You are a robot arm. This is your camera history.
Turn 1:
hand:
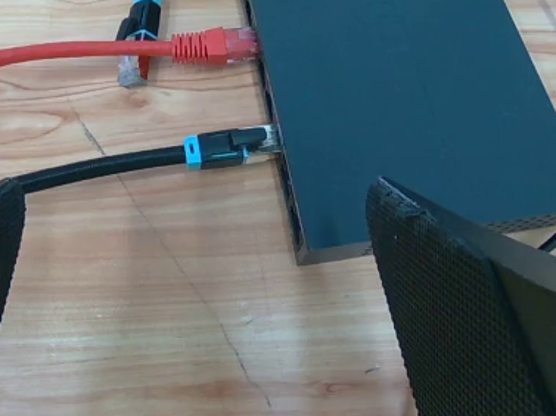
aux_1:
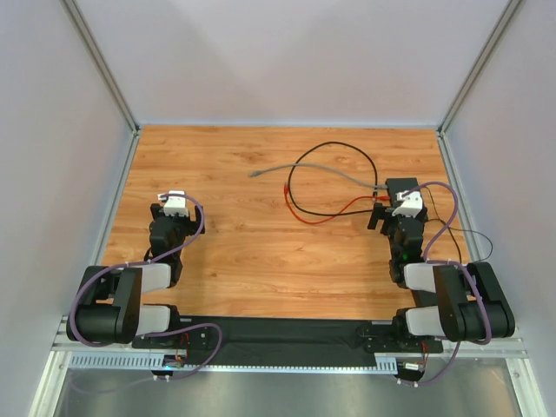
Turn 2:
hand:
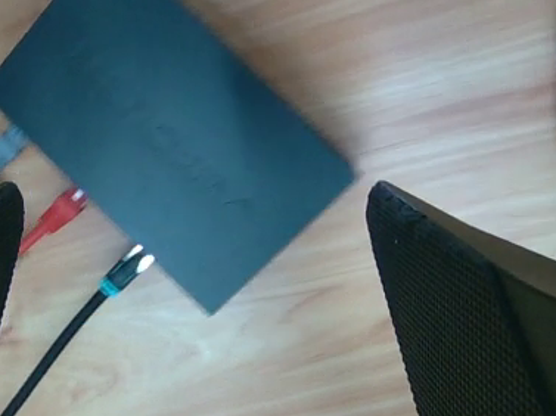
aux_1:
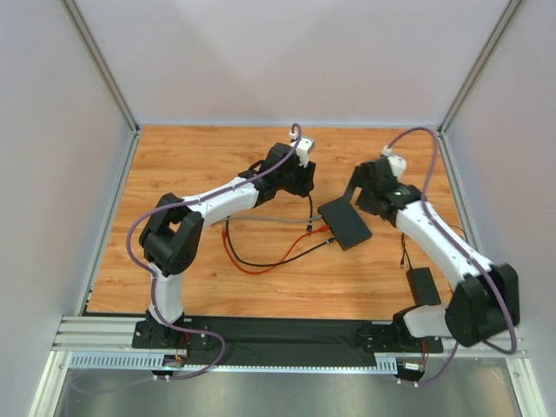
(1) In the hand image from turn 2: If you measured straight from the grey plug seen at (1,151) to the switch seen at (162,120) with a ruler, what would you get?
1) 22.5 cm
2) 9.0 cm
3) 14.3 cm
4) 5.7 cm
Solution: 2) 9.0 cm
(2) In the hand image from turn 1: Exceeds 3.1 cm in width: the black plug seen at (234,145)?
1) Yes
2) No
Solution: 2) No
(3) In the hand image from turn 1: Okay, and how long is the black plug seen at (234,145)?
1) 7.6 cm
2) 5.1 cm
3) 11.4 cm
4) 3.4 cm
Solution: 4) 3.4 cm
